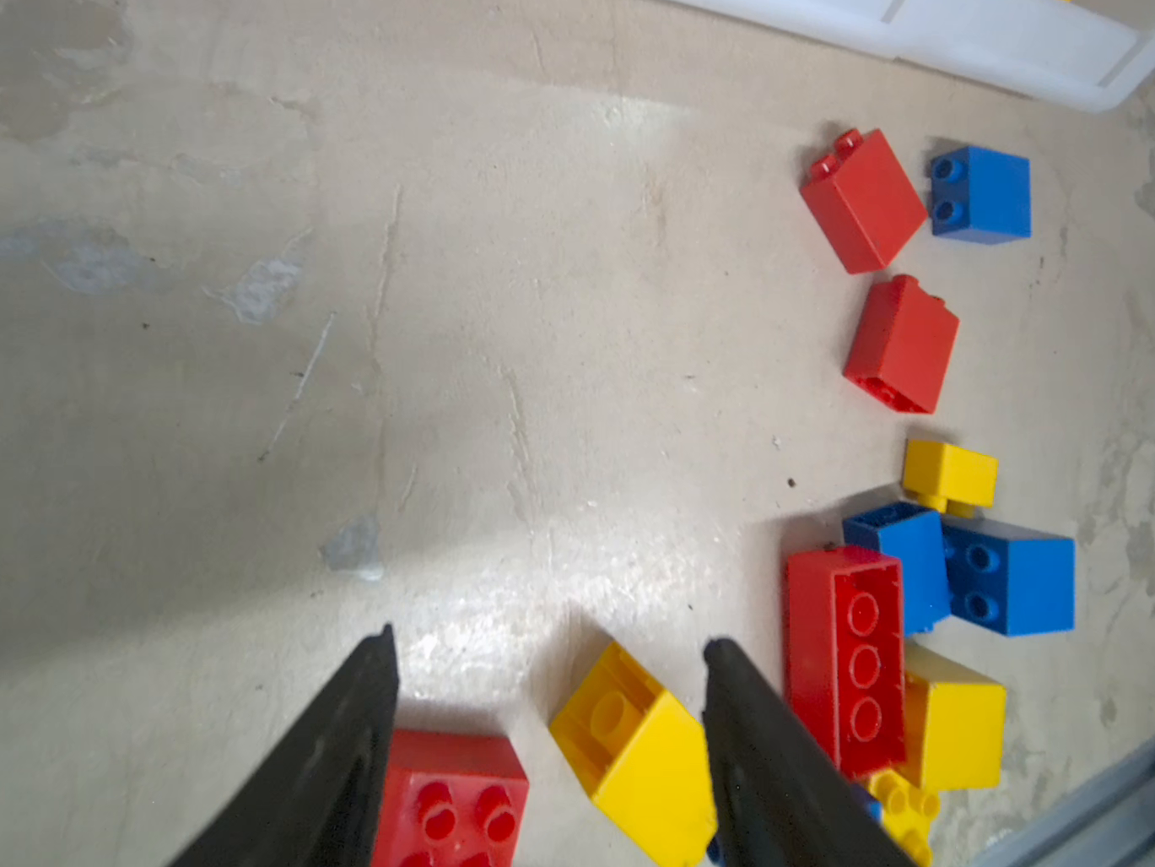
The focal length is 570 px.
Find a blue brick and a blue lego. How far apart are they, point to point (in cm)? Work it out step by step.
Blue brick: at (898, 528), depth: about 20.7 cm
Blue lego: at (977, 177), depth: about 23.0 cm
Difference across the image: about 13.4 cm
Depth difference = 23.0 - 20.7 = 2.3 cm
Total distance = sqrt(difference across the image^2 + depth difference^2) = sqrt(13.4^2 + 2.3^2) = 13.6 cm
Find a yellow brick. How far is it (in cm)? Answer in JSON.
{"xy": [954, 701], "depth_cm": 19.1}
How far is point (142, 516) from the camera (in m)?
0.14
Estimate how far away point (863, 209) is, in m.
0.21
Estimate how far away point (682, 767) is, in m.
0.15
